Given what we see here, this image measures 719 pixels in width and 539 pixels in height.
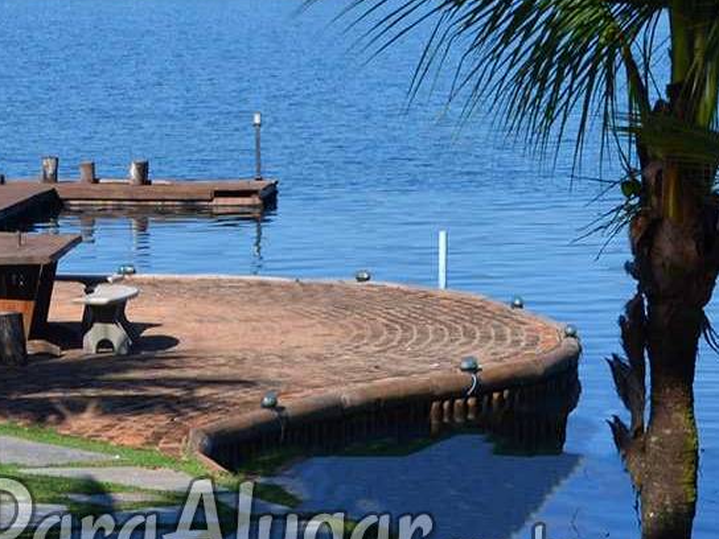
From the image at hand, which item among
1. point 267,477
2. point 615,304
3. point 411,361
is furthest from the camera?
point 615,304

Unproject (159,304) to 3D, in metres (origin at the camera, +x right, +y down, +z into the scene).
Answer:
(-1.49, 0.26, 17.89)

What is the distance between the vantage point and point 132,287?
681 inches

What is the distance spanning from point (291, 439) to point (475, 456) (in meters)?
1.49

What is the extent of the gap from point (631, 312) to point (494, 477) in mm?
5659

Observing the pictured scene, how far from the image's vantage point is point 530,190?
3692 centimetres

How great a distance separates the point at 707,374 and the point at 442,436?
603cm

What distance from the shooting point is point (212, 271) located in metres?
27.0

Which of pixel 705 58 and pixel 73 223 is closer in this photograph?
pixel 705 58

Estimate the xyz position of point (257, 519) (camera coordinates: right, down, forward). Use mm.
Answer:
(-452, 1108, 10600)

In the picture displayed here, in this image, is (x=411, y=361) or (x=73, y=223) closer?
(x=411, y=361)

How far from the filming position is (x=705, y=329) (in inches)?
325

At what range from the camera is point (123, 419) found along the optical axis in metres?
12.9

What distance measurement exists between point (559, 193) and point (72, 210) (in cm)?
774

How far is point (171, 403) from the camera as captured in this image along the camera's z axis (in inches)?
524

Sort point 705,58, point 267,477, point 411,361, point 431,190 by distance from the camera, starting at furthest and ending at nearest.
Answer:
point 431,190 > point 411,361 > point 267,477 > point 705,58

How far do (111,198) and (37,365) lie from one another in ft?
60.9

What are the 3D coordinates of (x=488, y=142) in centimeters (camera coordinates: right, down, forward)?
(238, -238, 4524)

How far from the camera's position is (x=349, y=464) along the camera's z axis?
1304 cm

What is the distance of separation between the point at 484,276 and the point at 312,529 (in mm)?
16020

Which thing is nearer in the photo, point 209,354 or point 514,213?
point 209,354

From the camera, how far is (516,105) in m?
8.52

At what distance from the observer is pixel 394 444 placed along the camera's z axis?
13.9 m
